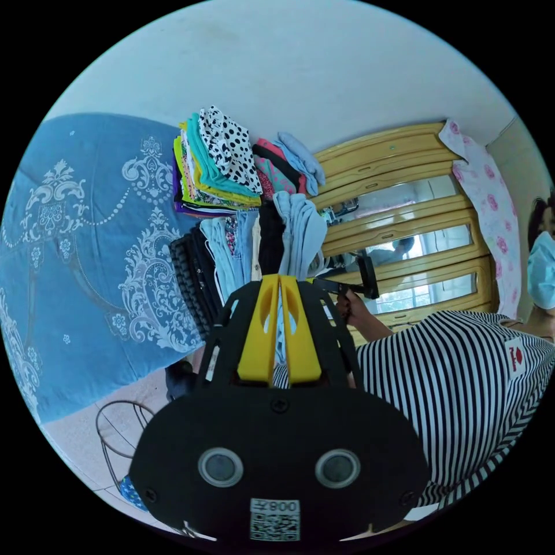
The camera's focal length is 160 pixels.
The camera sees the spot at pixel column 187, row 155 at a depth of 51.2 centimeters.
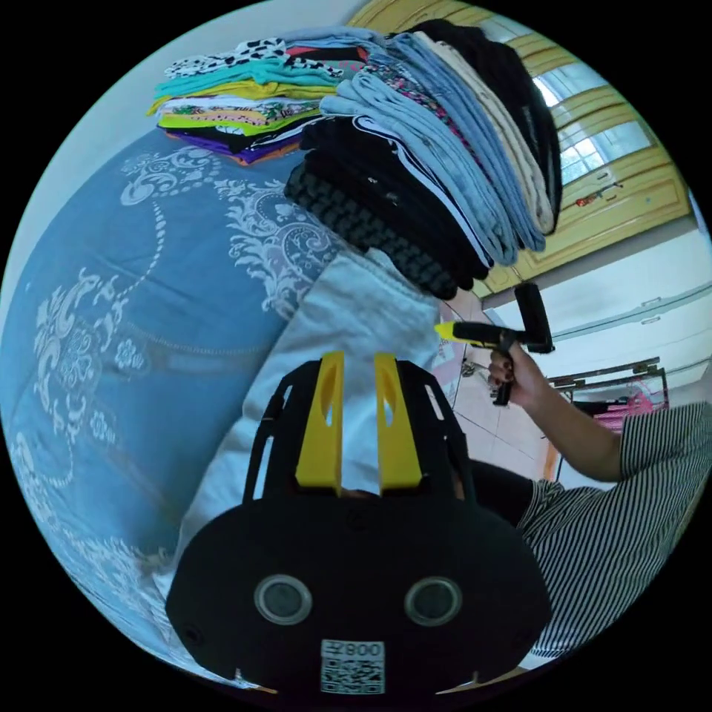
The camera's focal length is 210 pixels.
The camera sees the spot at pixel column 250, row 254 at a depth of 29.0 centimeters.
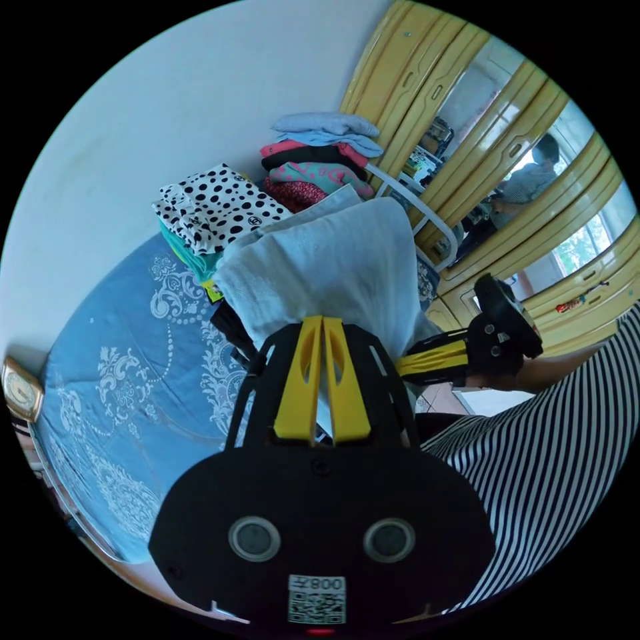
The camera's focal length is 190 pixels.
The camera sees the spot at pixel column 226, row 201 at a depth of 57.2 centimeters.
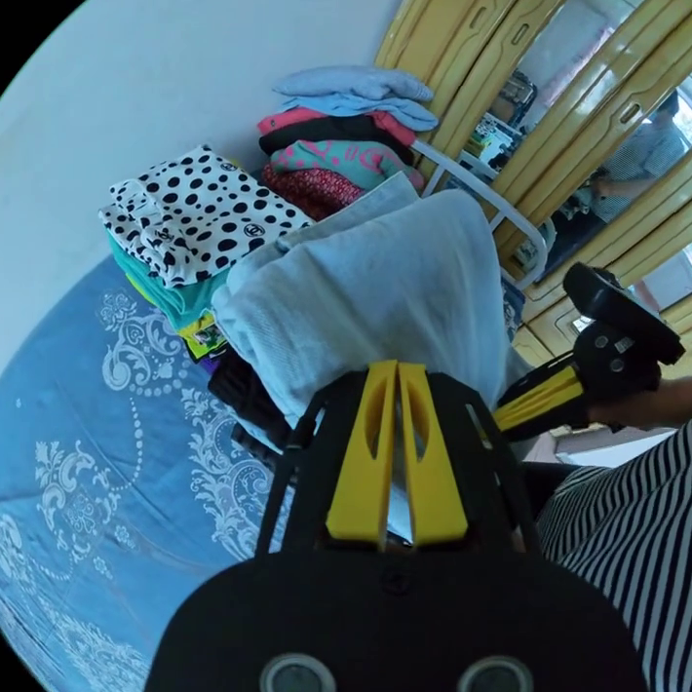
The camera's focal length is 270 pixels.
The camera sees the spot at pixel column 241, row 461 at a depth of 60.5 centimeters.
